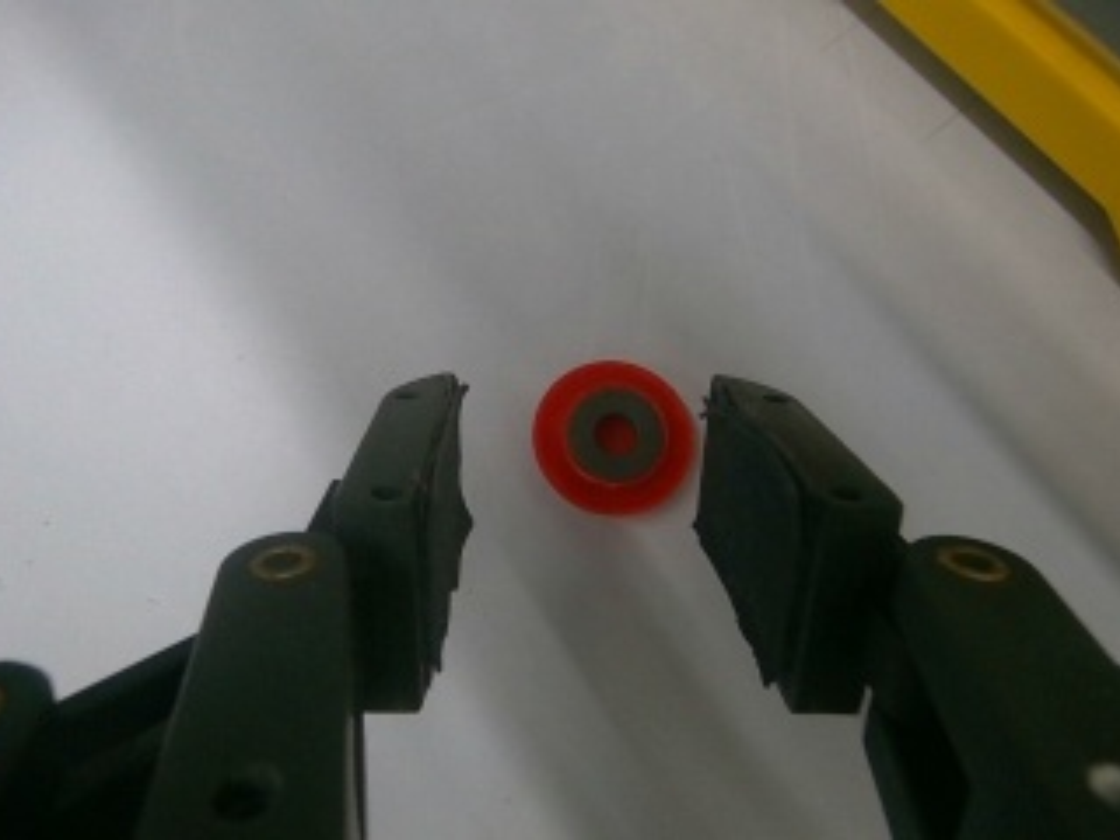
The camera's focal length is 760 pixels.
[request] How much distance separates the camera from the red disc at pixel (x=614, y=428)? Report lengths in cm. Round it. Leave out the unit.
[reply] 14
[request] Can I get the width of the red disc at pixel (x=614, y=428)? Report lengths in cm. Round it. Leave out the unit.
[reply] 3
